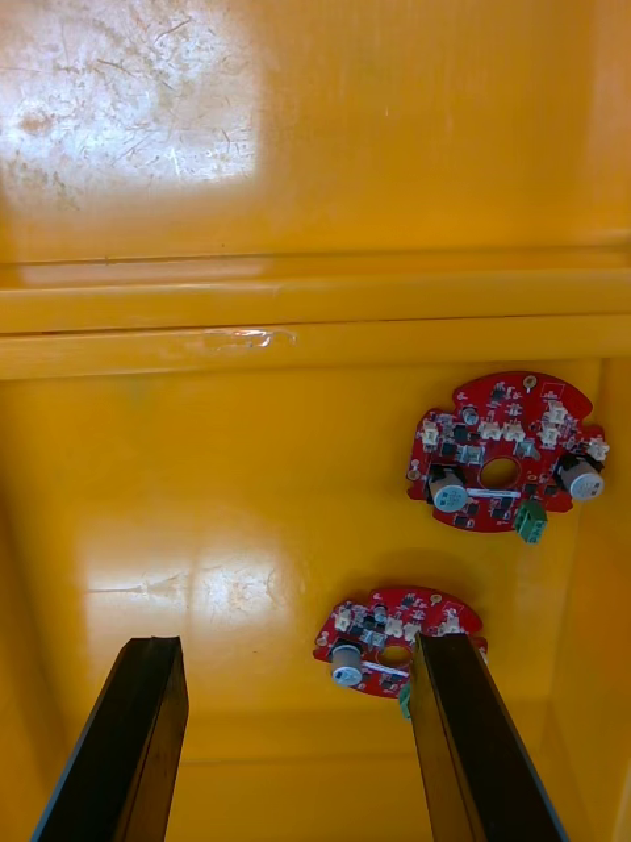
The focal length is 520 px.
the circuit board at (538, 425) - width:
0.08 m
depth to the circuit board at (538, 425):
0.24 m
